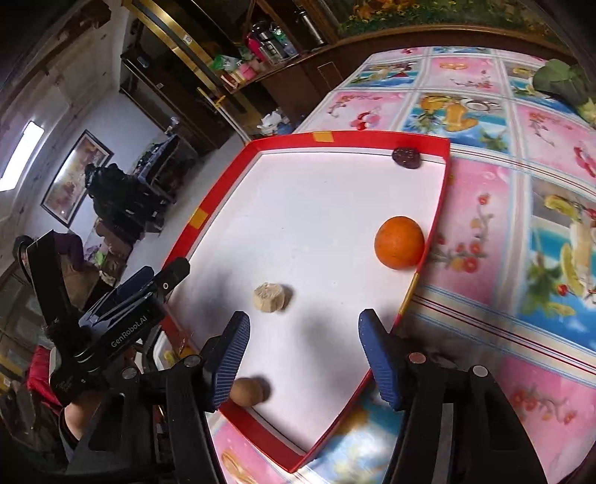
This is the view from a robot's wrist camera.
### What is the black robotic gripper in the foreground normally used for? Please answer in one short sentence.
It is normally used for grasping and moving objects.

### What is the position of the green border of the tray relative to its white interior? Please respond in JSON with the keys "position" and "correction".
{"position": "around the outside of the white interior", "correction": "The border of the tray is mainly red, not green."}

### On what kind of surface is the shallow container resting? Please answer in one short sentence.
It is resting on a table covered with a colourful patterned tablecloth.

### What depth would a depth sensor at the camera report for the white tray floor at (317,223)? Round it.
Roughly 0.20 metres

